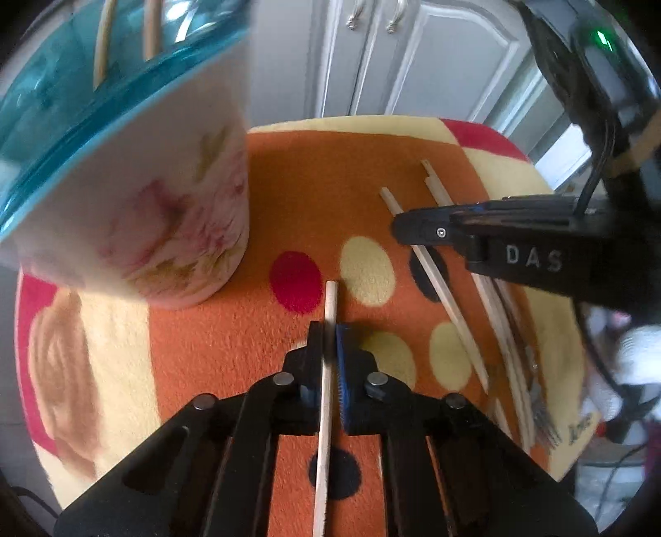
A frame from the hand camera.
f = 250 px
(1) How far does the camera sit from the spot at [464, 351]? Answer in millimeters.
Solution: The spot at [464, 351] sits about 132 millimeters away.
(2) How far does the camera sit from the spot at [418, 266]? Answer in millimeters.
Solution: The spot at [418, 266] sits about 149 millimeters away.
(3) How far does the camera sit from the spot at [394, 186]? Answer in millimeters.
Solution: The spot at [394, 186] sits about 169 millimeters away.
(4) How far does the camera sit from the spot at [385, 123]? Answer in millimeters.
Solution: The spot at [385, 123] sits about 194 millimeters away.
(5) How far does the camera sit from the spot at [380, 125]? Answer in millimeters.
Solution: The spot at [380, 125] sits about 192 millimeters away.
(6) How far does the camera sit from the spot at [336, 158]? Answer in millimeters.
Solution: The spot at [336, 158] sits about 171 millimeters away.
